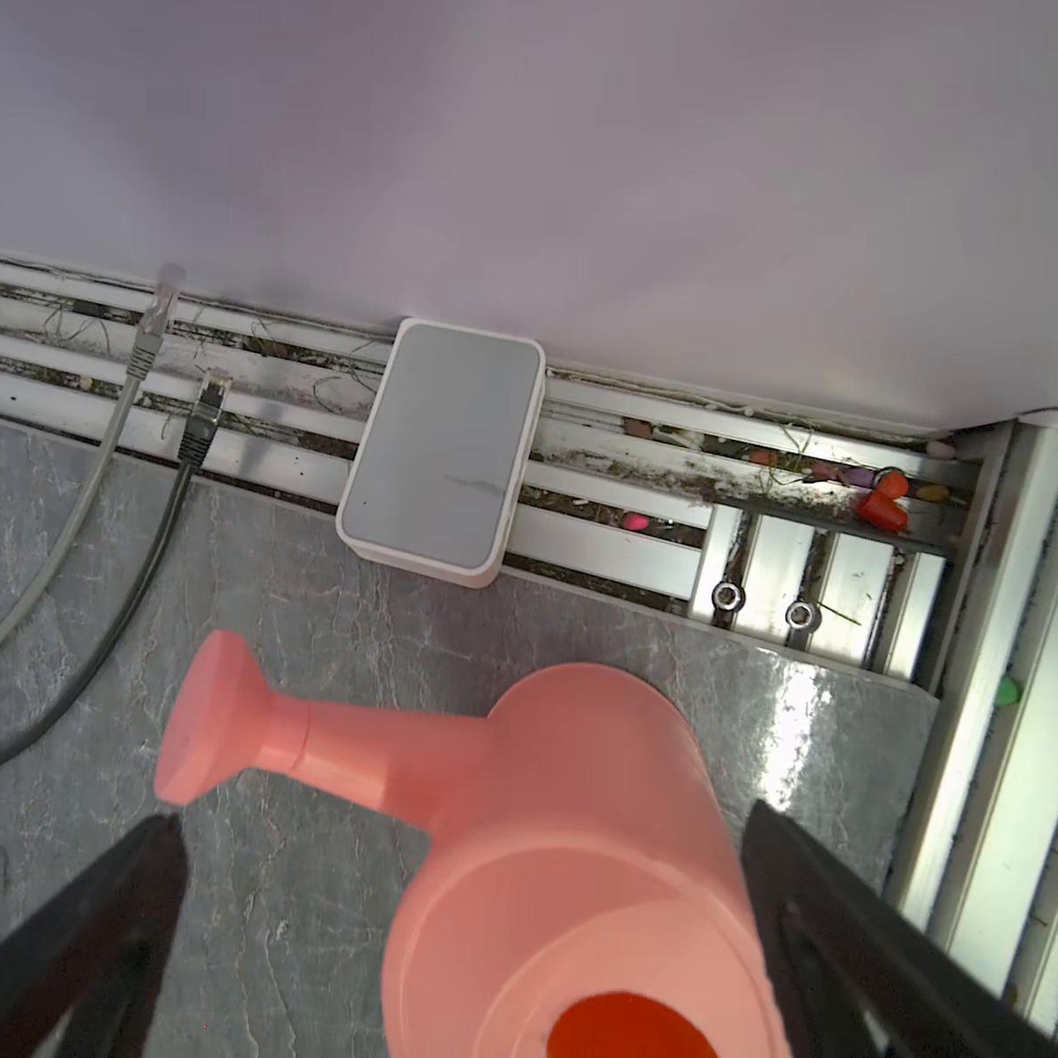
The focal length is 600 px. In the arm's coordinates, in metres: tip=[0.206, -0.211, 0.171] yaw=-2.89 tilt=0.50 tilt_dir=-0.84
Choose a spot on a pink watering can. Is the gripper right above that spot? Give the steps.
Pink watering can: at (575, 942)
Spot straight below the gripper: (550, 624)
Offset right in the picture ≈ 0.015 m
Offset up in the picture ≈ -0.041 m
Picture right, in the arm's axes = (cos(yaw), sin(yaw)) = (cos(-2.89), sin(-2.89)) = (-0.969, -0.249)
Picture up, in the arm's axes = (-sin(yaw), cos(yaw)) = (0.249, -0.969)
Move = offset right × picture right + offset up × picture up = 0.015 × (-0.969, -0.249) + (-0.041) × (0.249, -0.969) = (-0.025, 0.036) m
Goal = tip + move = (0.206, -0.211) + (-0.025, 0.036) = (0.181, -0.175) m
Distance to move = √((-0.025)² + 0.036²) = 0.044 m
Lined up (within 0.02 m)? 0.044 ≥ 0.02, so no
